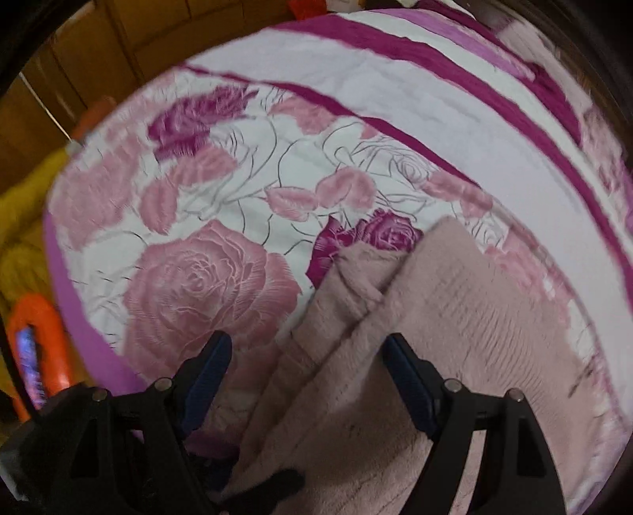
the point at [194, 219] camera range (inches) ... 5.9
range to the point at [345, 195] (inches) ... 6.1
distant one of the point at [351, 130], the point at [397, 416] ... point at [351, 130]
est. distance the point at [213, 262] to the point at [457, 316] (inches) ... 5.9
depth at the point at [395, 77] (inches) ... 8.2
